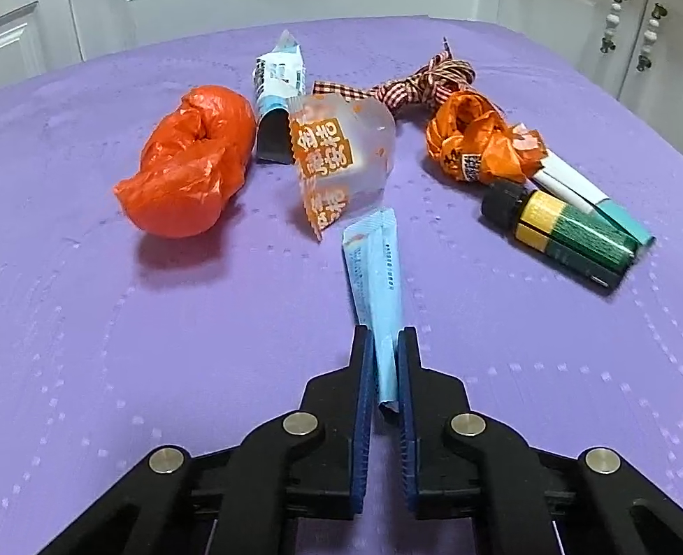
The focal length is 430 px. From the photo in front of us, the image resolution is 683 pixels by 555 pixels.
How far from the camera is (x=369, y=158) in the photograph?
183 millimetres

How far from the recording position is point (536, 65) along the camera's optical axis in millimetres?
317

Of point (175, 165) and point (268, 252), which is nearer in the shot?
point (175, 165)

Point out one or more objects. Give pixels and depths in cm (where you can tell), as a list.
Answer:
- blue sachet (375,272): 14.8 cm
- purple table (1,342)

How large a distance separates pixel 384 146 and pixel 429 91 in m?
0.07

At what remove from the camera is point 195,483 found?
0.07 m

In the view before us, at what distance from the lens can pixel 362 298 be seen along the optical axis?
0.14m

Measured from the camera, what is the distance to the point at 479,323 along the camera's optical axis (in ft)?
0.50

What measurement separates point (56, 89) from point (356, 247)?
0.36 m

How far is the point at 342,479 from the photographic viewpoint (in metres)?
0.07

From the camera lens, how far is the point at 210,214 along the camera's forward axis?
15.0cm

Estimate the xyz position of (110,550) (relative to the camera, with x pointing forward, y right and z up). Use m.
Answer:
(0.054, -0.040, -0.046)

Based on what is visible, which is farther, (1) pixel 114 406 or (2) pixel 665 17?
(2) pixel 665 17

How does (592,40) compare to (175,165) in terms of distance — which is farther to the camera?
(592,40)

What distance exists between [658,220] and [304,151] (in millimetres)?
187

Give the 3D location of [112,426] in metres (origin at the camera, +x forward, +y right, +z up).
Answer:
(0.126, -0.079, -0.052)

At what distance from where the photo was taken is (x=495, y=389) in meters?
0.14

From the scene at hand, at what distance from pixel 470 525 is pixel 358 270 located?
93 mm
